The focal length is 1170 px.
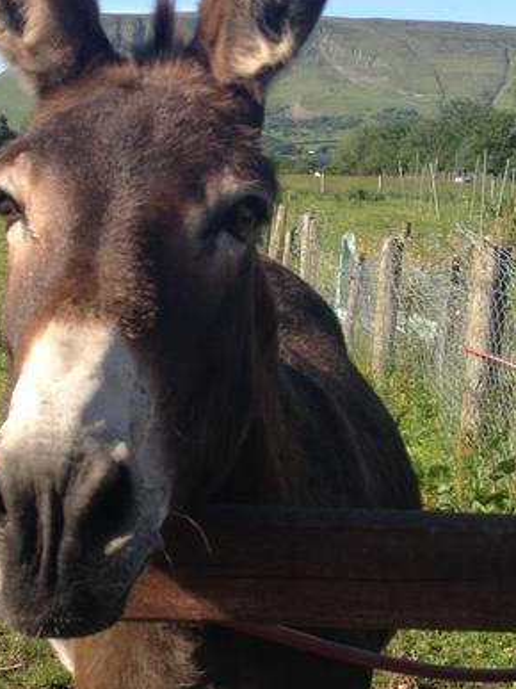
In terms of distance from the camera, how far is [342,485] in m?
3.33

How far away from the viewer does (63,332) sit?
1749 millimetres

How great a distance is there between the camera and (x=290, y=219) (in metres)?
21.6

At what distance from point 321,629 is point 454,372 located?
714 cm

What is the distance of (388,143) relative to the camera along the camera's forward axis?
74263mm

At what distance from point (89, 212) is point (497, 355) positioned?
22.5 feet

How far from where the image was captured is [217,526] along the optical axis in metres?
1.93

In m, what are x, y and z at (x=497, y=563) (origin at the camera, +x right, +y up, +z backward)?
(0.38, -0.35, -1.93)

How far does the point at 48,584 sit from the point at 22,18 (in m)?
1.45

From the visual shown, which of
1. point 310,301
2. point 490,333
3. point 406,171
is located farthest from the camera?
point 406,171

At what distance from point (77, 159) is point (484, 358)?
6741 mm

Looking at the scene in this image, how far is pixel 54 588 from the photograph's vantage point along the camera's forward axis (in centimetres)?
164

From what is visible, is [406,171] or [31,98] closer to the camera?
[31,98]

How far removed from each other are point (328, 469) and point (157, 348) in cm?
147

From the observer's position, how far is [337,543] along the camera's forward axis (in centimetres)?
192

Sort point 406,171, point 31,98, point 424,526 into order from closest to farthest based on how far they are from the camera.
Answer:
point 424,526 → point 31,98 → point 406,171

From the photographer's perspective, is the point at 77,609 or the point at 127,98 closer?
the point at 77,609

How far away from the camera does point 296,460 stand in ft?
9.70

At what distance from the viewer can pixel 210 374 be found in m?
2.10

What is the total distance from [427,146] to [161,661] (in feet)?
212

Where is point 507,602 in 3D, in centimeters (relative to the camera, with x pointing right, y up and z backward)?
(40, -41, -194)

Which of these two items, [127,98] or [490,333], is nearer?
[127,98]

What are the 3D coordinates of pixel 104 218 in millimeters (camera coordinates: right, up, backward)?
(-262, 215, -1972)
